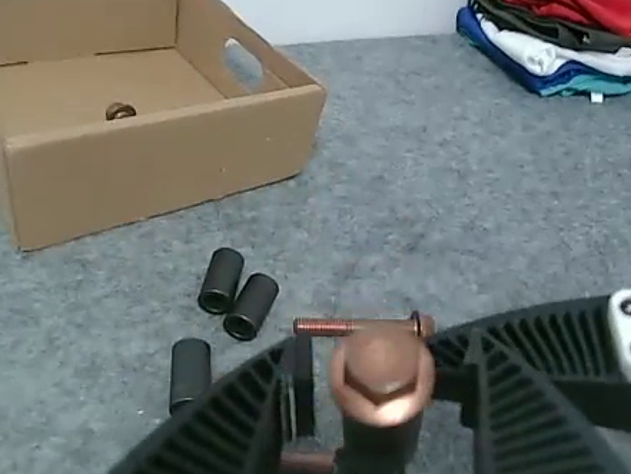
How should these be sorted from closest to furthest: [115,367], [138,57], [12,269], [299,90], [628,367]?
[628,367] → [115,367] → [12,269] → [299,90] → [138,57]

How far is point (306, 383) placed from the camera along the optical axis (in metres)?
0.115

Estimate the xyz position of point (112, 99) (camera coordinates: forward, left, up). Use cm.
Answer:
(46.7, 14.3, 9.7)

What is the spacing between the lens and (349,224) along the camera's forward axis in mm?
421

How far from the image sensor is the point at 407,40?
0.672 m

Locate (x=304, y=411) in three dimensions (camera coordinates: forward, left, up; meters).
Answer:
(0.119, 0.002, -0.032)

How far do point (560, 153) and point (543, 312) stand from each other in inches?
17.33

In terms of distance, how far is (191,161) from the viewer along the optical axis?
0.374 metres

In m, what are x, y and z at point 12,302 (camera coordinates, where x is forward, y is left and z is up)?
(0.322, 0.146, -0.032)

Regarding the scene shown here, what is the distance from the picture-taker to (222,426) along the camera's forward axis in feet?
0.329

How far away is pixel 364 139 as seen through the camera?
50.1 centimetres

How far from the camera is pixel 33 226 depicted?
0.338m

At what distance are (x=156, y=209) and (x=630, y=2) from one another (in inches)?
20.89

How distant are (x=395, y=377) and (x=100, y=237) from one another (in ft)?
0.918

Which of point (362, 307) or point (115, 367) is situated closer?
point (115, 367)

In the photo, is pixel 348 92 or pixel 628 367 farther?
pixel 348 92

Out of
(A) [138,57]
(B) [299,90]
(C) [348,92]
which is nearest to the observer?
(B) [299,90]

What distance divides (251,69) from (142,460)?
0.482 meters

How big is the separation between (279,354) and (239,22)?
0.385 meters

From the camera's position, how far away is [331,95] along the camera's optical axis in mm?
546

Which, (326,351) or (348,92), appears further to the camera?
(348,92)

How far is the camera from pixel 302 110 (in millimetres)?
403

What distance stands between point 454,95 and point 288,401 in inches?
20.87
